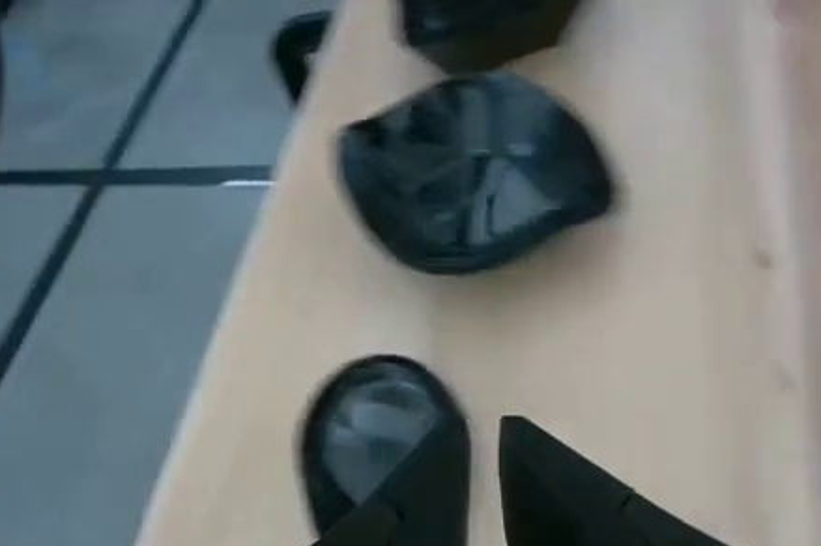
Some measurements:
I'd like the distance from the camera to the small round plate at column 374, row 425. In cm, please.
19.3 centimeters

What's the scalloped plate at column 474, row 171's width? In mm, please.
84 millimeters

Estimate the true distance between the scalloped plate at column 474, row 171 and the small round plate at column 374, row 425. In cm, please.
10.1 centimeters

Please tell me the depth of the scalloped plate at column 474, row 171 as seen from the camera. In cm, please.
22.4 centimeters

